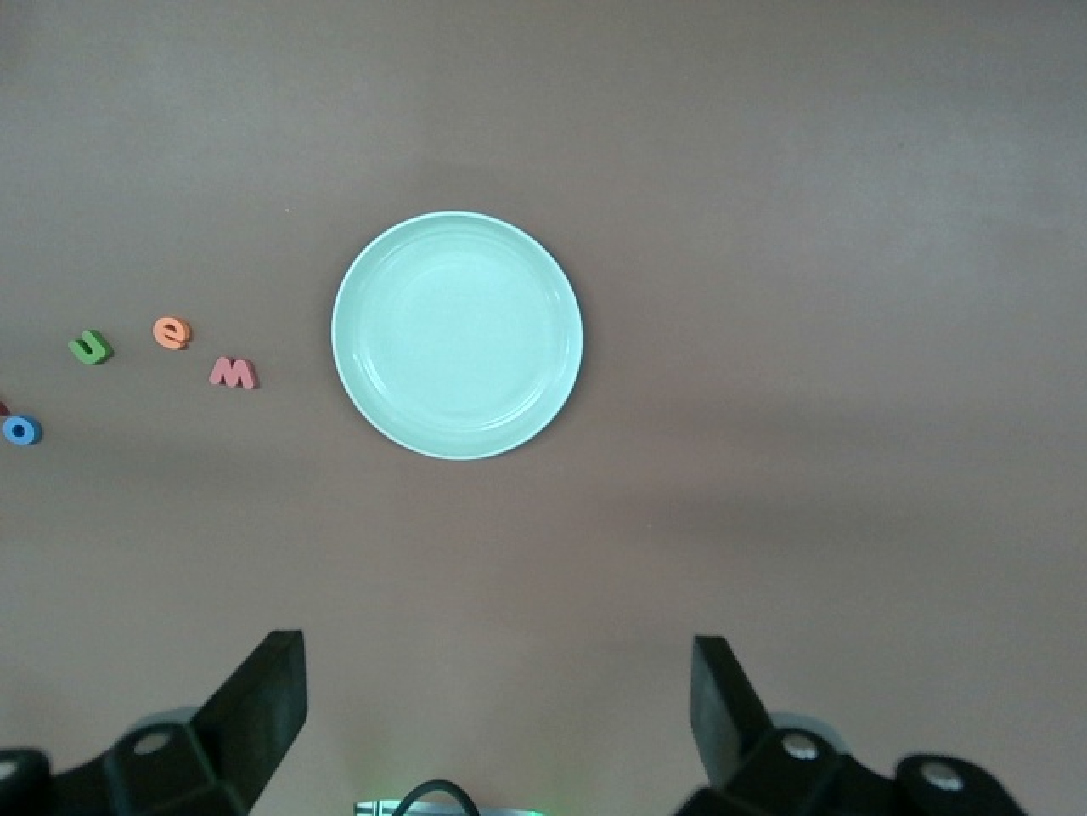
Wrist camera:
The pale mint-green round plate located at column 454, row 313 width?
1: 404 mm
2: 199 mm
2

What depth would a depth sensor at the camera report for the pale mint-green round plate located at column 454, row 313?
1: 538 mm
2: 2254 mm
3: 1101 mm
1

